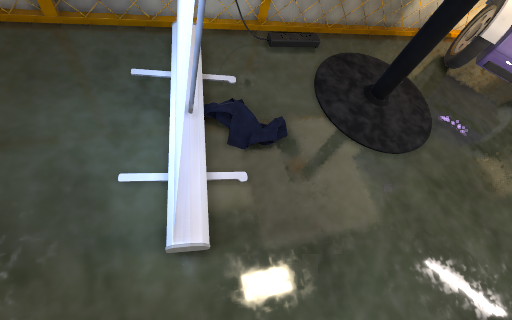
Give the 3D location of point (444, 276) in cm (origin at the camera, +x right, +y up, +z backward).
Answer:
(58.1, -35.9, -83.6)

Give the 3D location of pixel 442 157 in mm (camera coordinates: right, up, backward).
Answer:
(742, 10, -1079)

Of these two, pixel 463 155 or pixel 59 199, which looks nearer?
pixel 59 199

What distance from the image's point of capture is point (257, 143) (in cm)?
91.5

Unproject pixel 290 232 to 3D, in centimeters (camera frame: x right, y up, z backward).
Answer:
(10.1, -21.2, -79.3)

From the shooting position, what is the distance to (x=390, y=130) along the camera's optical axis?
106.0 cm

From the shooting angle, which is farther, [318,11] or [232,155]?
[318,11]

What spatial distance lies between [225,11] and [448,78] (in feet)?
3.71

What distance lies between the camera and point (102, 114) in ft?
2.75

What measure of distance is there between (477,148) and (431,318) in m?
0.77

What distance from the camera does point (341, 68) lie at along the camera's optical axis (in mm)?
1175

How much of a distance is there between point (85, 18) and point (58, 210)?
70.6 centimetres

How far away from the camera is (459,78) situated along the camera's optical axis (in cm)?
137.5

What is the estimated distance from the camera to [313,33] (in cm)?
128.0

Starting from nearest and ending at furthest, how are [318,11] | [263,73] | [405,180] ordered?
[405,180] → [263,73] → [318,11]

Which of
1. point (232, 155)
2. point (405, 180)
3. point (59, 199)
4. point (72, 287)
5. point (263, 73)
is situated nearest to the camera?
point (72, 287)

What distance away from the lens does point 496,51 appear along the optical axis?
117.1cm

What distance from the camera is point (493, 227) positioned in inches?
38.16

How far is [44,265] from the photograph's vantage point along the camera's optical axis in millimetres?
624

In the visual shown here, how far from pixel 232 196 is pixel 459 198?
0.84m

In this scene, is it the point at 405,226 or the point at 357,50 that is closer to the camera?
the point at 405,226

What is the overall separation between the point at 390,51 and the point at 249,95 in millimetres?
831

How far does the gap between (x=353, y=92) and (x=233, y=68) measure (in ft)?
1.63
